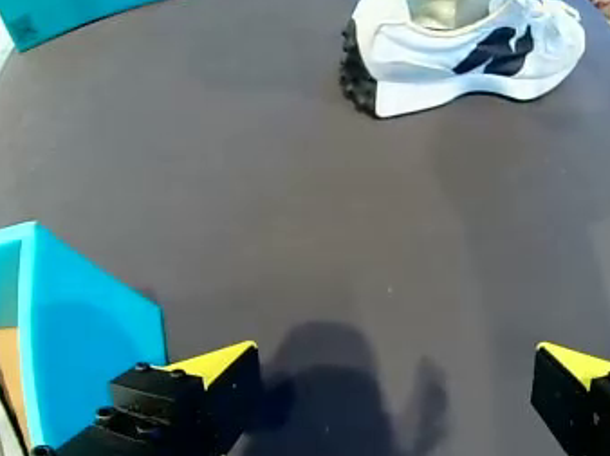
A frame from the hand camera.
(1) Who is nearer to the camera, point (277, 379) or point (112, 300)?
Solution: point (112, 300)
(2) Which is closer to where the photo was taken from, point (461, 305) or point (425, 440)?
Solution: point (425, 440)
(3) Camera distance of point (374, 301) in millimetres?
Solution: 260
(4) What's the z-distance of point (453, 76) from the camera in millimetres?
Solution: 297
(5) I want to know how far point (112, 300) is from point (453, 76). Answer in millimetres.
Solution: 314
(6) Is the camera more than 600 mm away from point (517, 74)?
Solution: No
